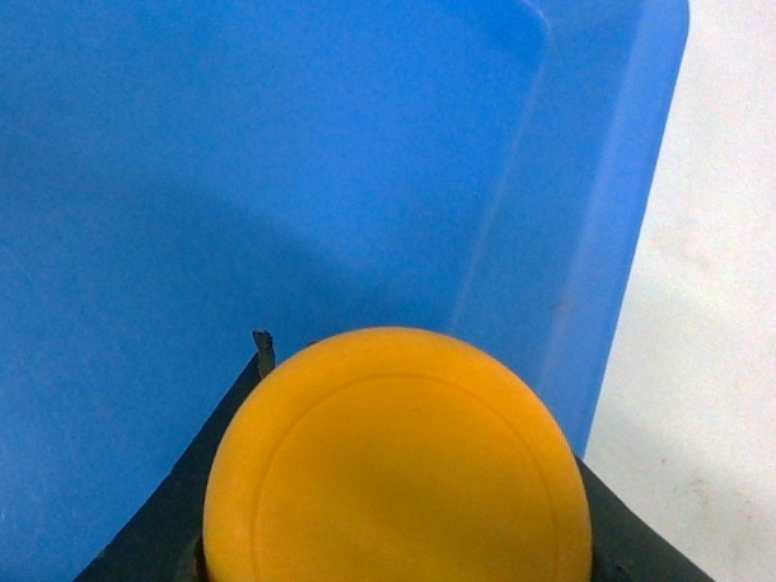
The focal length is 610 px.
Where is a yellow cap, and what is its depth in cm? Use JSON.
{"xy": [401, 476], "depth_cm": 6.7}
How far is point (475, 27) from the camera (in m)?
0.176
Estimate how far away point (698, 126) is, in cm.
19.0
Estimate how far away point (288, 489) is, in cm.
6.6
